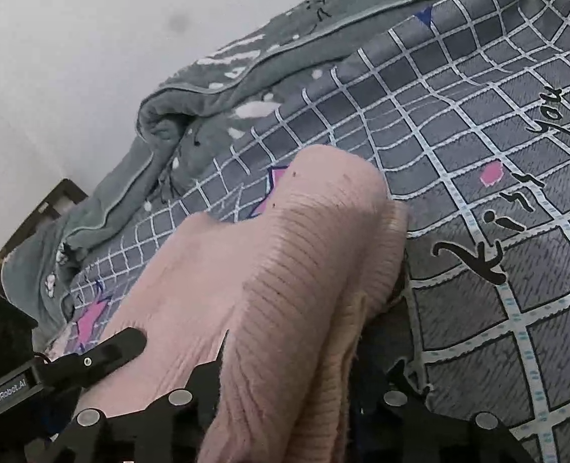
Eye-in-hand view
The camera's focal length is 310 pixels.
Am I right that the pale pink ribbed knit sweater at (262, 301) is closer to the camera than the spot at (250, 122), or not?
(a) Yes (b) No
a
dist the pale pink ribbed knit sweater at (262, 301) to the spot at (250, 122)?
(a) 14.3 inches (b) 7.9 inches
a
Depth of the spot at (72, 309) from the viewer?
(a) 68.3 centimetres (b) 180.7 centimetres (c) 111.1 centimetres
a
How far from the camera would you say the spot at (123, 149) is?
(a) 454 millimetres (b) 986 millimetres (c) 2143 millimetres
b
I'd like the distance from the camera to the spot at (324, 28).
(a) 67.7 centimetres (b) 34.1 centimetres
b
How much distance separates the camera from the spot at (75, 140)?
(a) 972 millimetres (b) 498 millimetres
a
